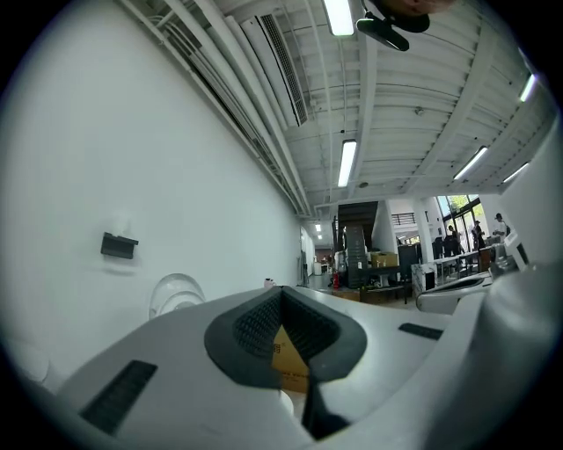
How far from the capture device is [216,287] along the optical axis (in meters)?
1.008

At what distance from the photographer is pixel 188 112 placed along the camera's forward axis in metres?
0.791

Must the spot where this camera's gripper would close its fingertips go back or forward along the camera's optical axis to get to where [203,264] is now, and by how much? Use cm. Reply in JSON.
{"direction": "forward", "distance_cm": 81.7}

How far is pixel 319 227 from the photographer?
16.098 feet

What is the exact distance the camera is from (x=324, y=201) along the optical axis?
379.7 centimetres

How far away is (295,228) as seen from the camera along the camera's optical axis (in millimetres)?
4092

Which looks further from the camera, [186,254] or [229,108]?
[229,108]

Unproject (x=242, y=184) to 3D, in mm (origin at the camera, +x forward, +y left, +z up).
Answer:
(1571, 461, 481)

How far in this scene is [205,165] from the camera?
1017 mm

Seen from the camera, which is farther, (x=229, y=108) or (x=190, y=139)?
(x=229, y=108)

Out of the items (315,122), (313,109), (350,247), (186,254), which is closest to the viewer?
(186,254)

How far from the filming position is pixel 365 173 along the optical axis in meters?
2.568

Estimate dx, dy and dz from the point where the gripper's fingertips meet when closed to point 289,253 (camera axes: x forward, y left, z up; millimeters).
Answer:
(3166, -247, -720)

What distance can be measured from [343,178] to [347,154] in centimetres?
66.4

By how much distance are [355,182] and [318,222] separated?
91.75 inches

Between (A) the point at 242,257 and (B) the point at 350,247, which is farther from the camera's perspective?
(B) the point at 350,247

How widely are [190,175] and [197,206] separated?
252mm

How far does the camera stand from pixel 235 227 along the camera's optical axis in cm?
137.4

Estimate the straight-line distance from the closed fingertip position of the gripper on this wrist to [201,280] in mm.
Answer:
1049

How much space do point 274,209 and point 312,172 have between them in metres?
1.201

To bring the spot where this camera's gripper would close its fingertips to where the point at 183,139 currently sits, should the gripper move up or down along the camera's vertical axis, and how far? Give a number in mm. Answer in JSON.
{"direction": "up", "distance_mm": 697}

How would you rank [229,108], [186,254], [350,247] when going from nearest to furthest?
[186,254] → [229,108] → [350,247]

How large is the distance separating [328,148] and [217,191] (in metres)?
1.975

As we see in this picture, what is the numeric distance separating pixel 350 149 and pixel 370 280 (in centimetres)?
301.7

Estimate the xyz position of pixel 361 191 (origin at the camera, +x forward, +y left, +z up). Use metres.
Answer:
(3.250, -2.227, 0.872)

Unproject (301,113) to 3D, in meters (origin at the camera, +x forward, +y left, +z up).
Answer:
(1.309, -0.258, 1.305)

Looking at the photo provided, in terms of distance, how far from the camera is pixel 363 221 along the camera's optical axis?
3.889m
